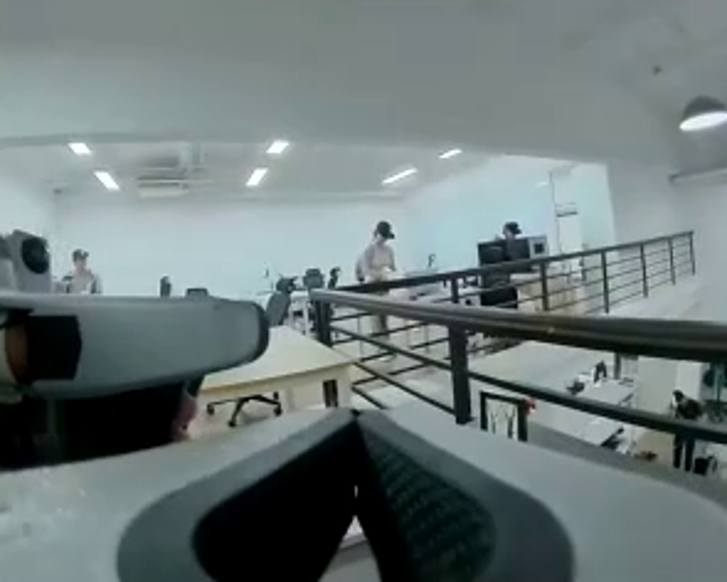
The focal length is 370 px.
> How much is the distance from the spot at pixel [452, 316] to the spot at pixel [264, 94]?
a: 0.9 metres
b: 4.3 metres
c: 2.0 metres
c
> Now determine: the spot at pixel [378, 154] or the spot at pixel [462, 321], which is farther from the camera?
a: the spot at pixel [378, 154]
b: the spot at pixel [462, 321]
a
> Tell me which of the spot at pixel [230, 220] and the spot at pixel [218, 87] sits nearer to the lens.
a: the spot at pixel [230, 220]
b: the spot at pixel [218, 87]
b
